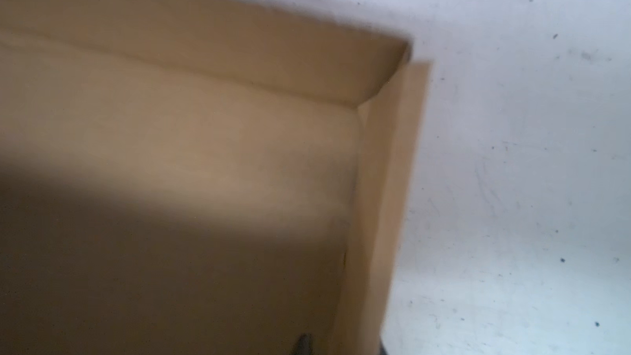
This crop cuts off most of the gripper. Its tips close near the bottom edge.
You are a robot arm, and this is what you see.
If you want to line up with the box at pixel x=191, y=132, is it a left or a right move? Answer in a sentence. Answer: Relative to my fingers, the box at pixel x=191, y=132 is on my left.
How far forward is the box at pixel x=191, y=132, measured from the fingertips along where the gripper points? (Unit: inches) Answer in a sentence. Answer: The forward offset of the box at pixel x=191, y=132 from the gripper's fingertips along the gripper's pointing direction is 2.7 inches.
